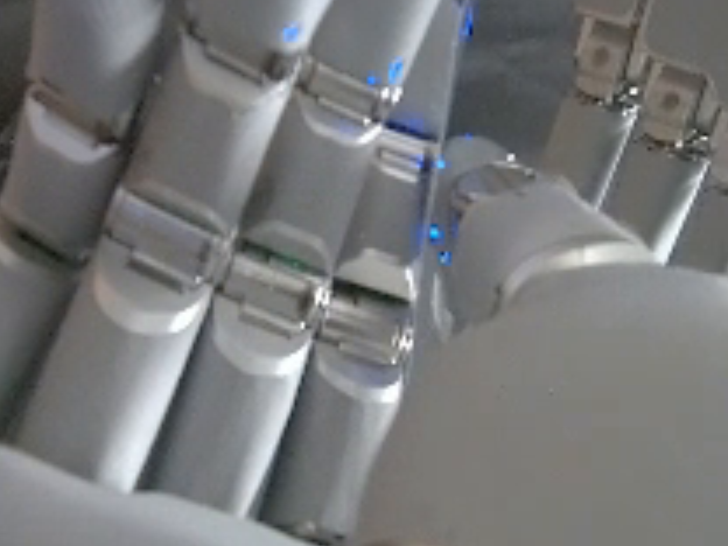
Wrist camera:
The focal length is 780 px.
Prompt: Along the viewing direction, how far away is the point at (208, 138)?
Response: 9.5 cm or so.

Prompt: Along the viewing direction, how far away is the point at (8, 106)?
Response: 61.4 cm or so.

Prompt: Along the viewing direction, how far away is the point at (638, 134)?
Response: 22.2 cm or so.

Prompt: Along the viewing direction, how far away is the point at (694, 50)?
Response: 20.2 cm or so.

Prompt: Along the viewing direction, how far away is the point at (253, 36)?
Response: 9.3 cm or so.

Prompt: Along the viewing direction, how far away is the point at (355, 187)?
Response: 10.5 cm or so.

